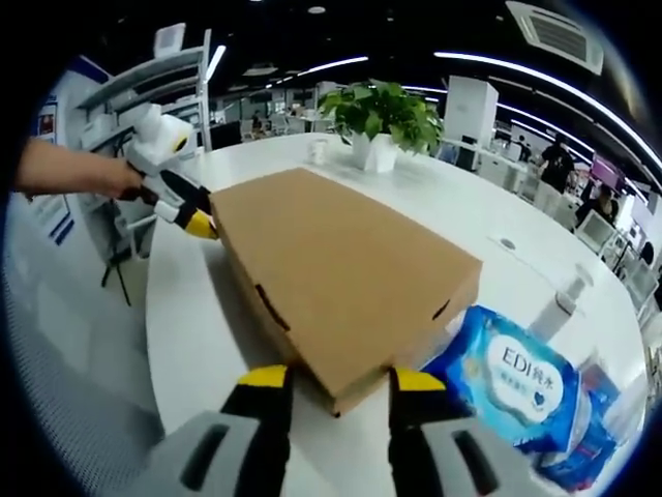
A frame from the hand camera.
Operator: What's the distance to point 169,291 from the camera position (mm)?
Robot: Looks like 232 millimeters.
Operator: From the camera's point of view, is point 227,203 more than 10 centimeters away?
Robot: yep
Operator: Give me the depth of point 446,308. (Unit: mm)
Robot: 122 millimeters or so.
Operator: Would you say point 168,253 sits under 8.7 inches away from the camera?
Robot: nope
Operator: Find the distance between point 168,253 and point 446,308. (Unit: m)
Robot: About 0.412 meters apart.
